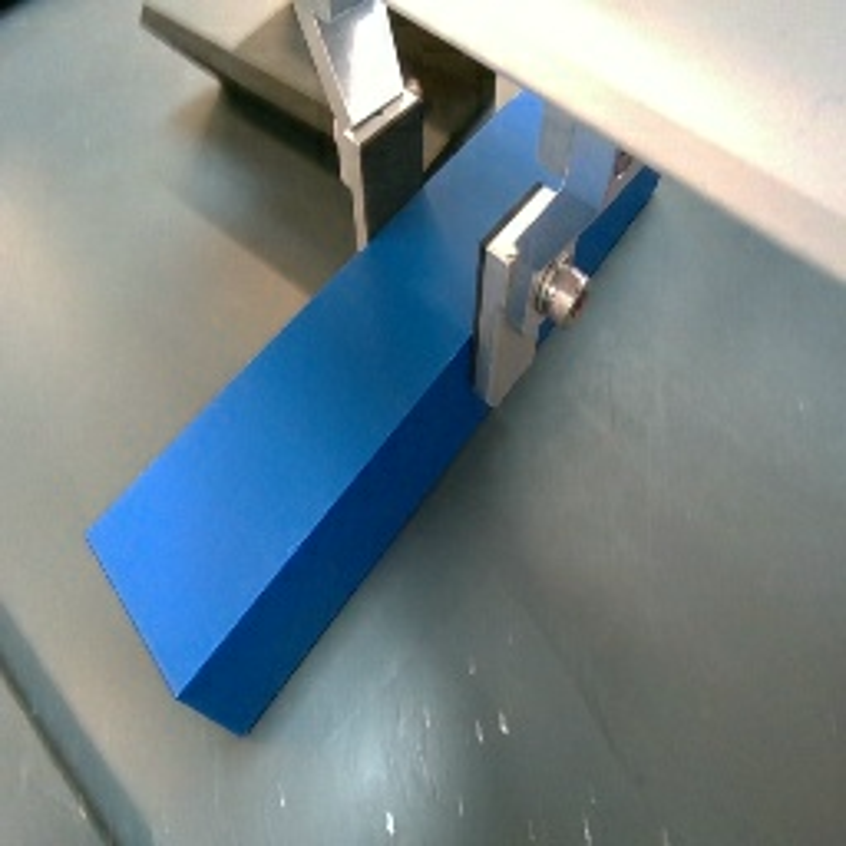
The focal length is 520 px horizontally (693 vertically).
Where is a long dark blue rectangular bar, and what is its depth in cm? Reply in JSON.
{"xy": [236, 550], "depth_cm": 10.4}
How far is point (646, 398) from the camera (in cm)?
16.0
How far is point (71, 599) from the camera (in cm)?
14.3
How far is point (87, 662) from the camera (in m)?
0.136
